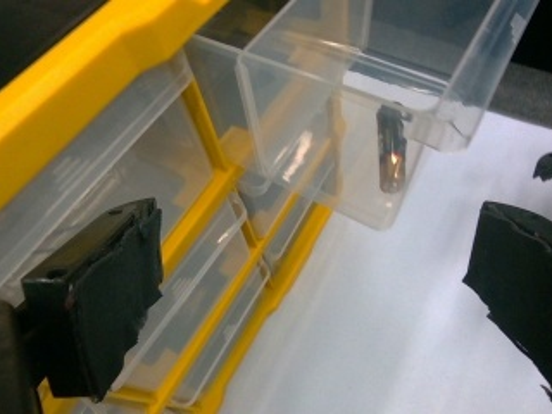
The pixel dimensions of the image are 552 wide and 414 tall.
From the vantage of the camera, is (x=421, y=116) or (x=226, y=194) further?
(x=226, y=194)

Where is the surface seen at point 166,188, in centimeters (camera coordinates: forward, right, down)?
(17.0, -4.9, -0.8)

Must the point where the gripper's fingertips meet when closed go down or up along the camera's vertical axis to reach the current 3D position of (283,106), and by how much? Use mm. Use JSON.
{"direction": "up", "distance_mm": 44}

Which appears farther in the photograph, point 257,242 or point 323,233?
point 323,233

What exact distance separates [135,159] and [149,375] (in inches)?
5.47

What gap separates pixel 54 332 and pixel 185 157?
119mm

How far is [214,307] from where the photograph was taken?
0.26 m

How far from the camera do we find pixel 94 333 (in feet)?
0.22

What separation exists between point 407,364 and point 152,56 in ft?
1.09

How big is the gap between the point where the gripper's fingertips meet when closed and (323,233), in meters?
0.30

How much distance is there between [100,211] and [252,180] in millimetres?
93

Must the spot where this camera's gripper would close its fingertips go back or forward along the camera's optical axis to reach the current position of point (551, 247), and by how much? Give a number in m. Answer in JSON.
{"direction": "back", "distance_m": 0.042}

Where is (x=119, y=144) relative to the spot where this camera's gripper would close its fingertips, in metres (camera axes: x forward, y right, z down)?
(0.007, -0.061, -0.028)

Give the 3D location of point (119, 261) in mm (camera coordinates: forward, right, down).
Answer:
(76, -32, 11)

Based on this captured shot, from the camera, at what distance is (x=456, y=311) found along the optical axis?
35.6 cm

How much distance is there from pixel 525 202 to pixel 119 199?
1.382 feet

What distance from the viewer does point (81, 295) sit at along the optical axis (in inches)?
2.52

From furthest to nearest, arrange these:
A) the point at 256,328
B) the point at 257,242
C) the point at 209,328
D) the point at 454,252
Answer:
the point at 454,252, the point at 256,328, the point at 257,242, the point at 209,328

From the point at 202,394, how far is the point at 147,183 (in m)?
0.23

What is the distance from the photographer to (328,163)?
152 millimetres

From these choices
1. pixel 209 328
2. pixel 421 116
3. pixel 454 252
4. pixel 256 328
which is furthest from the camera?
pixel 454 252

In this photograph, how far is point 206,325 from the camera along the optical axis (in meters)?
0.26

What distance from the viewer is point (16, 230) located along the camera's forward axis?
0.343ft

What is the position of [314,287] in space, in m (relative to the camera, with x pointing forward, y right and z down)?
(0.385, 0.040, 0.082)

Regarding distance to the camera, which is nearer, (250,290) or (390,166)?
(390,166)

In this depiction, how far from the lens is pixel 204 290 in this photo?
0.24 m

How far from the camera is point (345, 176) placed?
0.15 m
